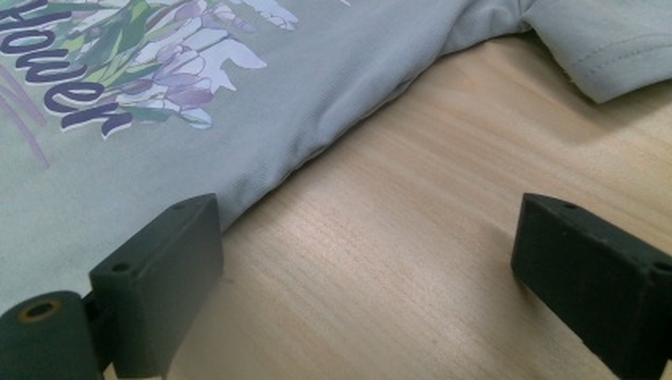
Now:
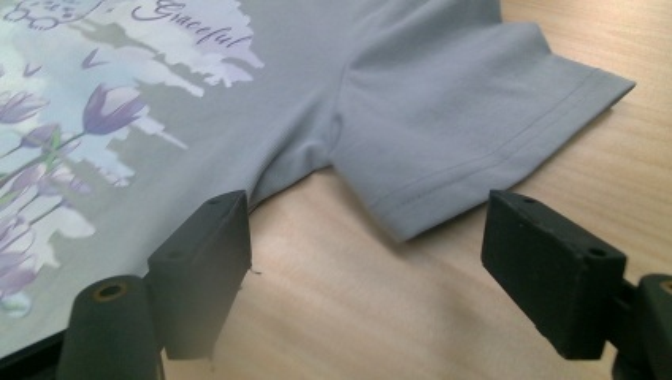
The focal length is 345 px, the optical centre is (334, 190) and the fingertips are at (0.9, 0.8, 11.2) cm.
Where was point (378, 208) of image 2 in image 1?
[588, 61]
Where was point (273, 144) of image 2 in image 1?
[455, 3]
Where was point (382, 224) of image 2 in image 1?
[587, 79]
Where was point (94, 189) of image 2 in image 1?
[258, 28]
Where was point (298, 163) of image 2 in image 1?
[481, 24]
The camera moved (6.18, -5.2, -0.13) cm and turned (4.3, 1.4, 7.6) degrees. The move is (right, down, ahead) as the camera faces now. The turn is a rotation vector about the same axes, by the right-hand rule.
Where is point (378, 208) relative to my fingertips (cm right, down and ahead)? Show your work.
Same point in image 1: (588, 61)
Lens distortion: small
Without the rotation = (588, 61) rotated by (-4.3, -1.4, -7.6) degrees = (552, 61)
Disparity in x = 552 - 378 = 174 px
Pixels from centre = 552 - 334 = 218 px
Depth = (focal length × move right - pixels from centre × move ahead) / disparity = (345 × 6.18 - 218 × (-0.13)) / 174 = (2132.1 - (-28.34)) / 174 = 2160.44 / 174 = 12.4 cm
Right of the camera = (x - centre x) × depth / focal length = (378 - 334) × 12.4 / 345 = 1.6 cm
Down from the camera = (y - centre y) × depth / focal length = (208 - 190) × 12.4 / 345 = 0.6 cm
Offset = (right, down, depth) - fingertips = (1.6, 0.6, 12.4) - (0.9, 0.8, 11.2) = (0.7, -0.2, 1.2) cm
Between the fingers? maybe
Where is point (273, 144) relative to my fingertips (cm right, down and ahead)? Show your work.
Same point in image 1: (455, 3)
Lens distortion: small
Without the rotation = (455, 3) rotated by (-4.3, -1.4, -7.6) degrees = (418, 23)
Disparity in x = 418 - 273 = 145 px
Pixels from centre = 418 - 334 = 84 px
Depth = (focal length × move right - pixels from centre × move ahead) / disparity = (345 × 6.18 - 84 × (-0.13)) / 145 = (2132.1 - (-10.92)) / 145 = 2143.02 / 145 = 14.8 cm
Right of the camera = (x - centre x) × depth / focal length = (273 - 334) × 14.8 / 345 = -2.6 cm
Down from the camera = (y - centre y) × depth / focal length = (144 - 190) × 14.8 / 345 = -2.0 cm
Offset = (right, down, depth) - fingertips = (-2.6, -2.0, 14.8) - (0.9, 0.8, 11.2) = (-3.5, -2.8, 3.6) cm
Between the fingers? no
